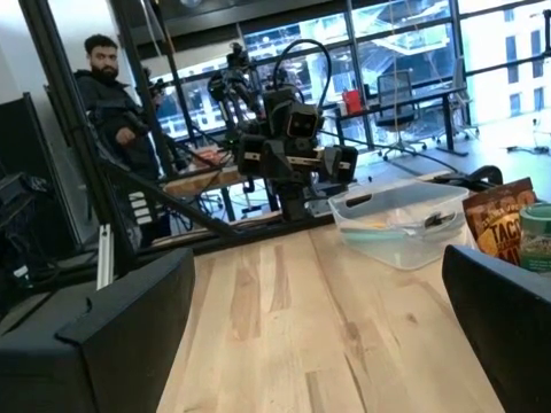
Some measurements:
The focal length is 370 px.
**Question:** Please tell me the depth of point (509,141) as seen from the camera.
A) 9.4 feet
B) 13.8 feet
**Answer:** B)

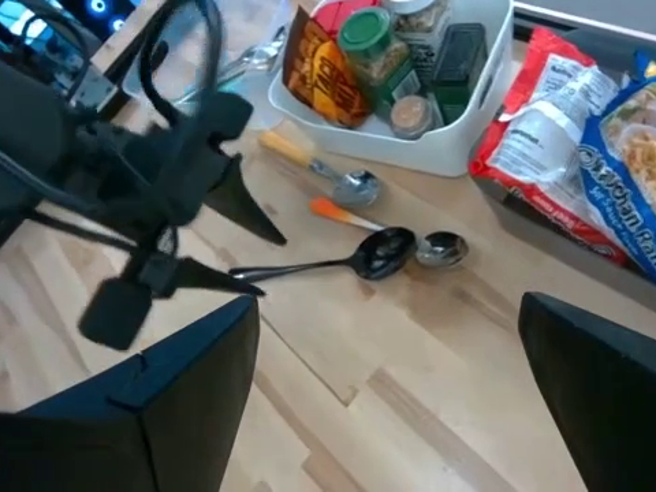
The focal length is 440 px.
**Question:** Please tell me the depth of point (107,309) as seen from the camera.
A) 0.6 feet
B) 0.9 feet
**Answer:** B)

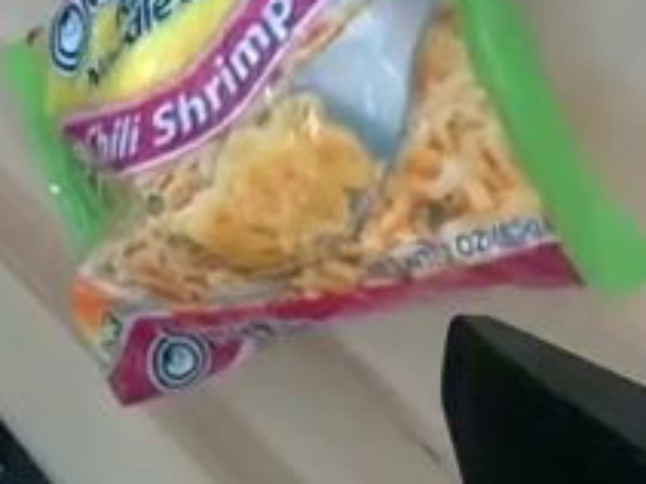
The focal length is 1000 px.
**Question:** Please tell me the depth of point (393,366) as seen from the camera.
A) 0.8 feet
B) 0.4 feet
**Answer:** A)

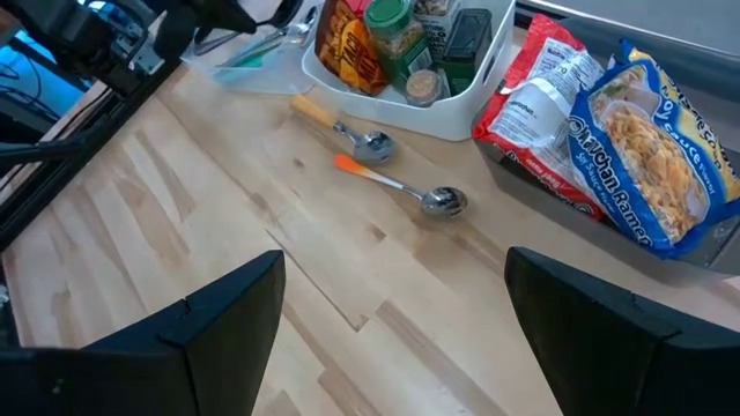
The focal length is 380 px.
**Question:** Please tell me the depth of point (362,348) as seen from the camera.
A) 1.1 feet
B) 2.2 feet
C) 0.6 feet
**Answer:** A)

